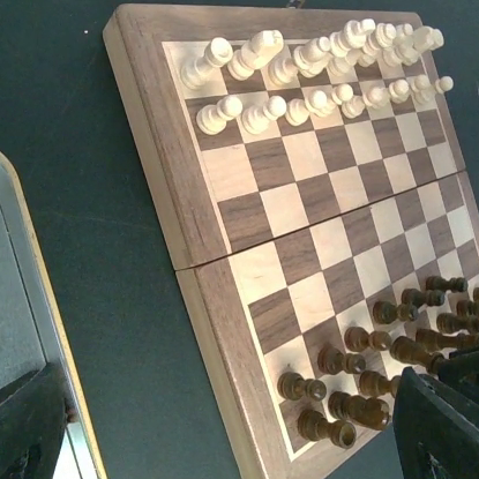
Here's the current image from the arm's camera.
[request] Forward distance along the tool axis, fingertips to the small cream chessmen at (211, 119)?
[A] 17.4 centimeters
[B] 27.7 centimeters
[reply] [A] 17.4 centimeters
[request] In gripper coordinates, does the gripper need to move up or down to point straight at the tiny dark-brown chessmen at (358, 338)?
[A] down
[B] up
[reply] [A] down
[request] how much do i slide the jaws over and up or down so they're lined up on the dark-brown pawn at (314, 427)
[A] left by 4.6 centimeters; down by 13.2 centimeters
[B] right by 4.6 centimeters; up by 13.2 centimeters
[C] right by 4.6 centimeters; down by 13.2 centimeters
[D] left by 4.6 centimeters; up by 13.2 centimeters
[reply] [C] right by 4.6 centimeters; down by 13.2 centimeters
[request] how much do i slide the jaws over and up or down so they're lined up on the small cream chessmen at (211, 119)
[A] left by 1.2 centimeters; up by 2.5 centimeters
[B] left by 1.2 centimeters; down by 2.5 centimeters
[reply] [A] left by 1.2 centimeters; up by 2.5 centimeters
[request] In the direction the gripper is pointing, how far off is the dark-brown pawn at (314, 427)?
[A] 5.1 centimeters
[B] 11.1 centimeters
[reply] [B] 11.1 centimeters
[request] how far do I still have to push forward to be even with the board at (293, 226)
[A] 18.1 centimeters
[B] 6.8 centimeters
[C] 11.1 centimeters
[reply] [A] 18.1 centimeters
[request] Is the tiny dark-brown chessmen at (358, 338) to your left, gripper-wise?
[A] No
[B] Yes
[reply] [A] No
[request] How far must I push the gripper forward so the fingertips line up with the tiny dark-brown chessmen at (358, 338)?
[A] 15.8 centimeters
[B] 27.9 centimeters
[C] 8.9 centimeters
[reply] [A] 15.8 centimeters
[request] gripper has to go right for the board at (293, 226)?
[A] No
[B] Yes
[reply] [B] Yes
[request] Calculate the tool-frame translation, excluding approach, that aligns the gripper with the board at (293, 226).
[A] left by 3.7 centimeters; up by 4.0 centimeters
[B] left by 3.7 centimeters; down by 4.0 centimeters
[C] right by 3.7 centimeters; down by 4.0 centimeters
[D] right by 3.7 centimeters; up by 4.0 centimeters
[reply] [C] right by 3.7 centimeters; down by 4.0 centimeters
